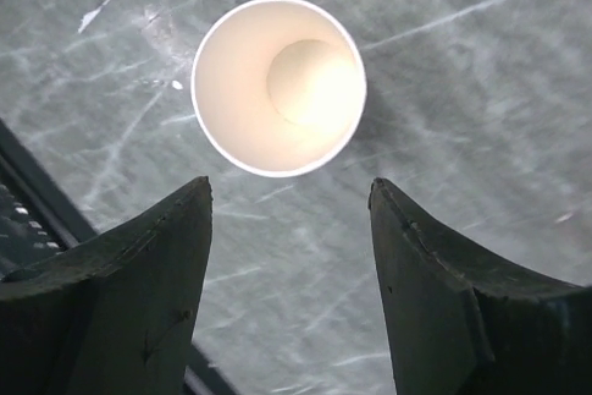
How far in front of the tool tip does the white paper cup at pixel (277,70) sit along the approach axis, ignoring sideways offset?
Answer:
169mm
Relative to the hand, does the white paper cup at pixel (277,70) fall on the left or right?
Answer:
left
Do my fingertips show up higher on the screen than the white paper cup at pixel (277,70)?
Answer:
no
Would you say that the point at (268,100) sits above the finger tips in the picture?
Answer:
yes
